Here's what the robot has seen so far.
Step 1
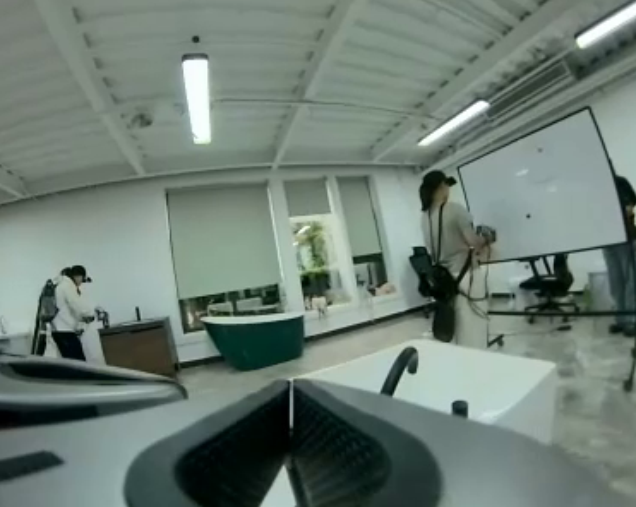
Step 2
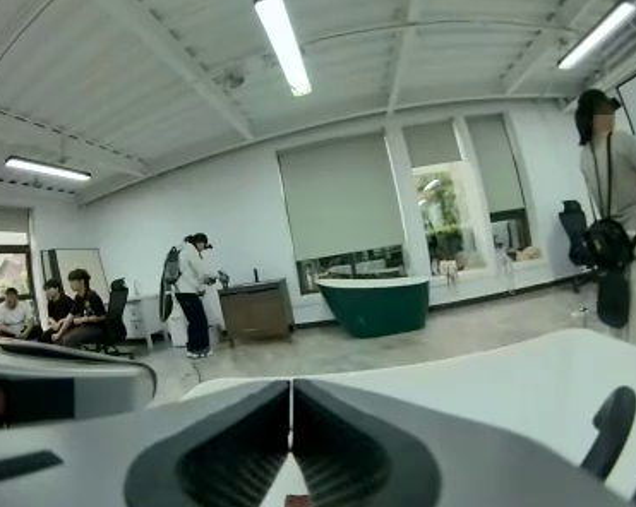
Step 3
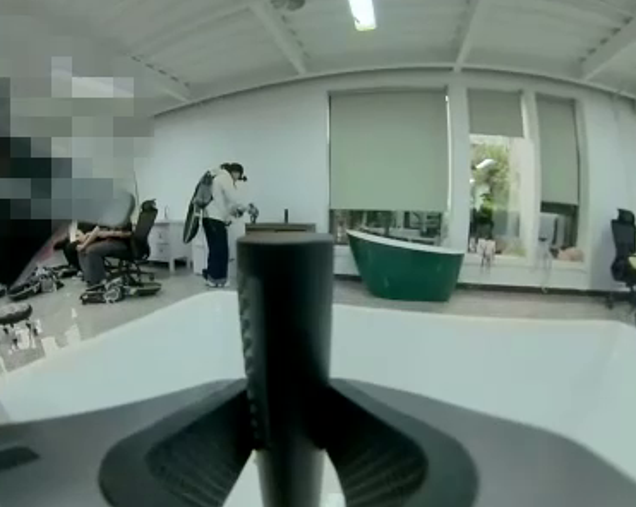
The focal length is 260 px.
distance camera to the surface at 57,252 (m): 3.05
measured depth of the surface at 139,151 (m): 4.01
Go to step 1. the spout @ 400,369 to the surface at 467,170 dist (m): 2.23
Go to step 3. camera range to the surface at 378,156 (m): 3.21
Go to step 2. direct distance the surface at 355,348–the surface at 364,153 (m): 2.51
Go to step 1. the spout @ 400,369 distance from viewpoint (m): 0.43
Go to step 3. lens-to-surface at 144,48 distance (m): 2.17
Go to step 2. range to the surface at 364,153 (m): 3.42
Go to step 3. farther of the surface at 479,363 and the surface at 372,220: surface at 372,220
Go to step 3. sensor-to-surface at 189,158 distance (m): 3.77
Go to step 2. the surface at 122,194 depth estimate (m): 3.79
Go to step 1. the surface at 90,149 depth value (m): 2.29
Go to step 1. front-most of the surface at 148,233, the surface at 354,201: surface at 148,233
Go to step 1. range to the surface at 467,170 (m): 2.09
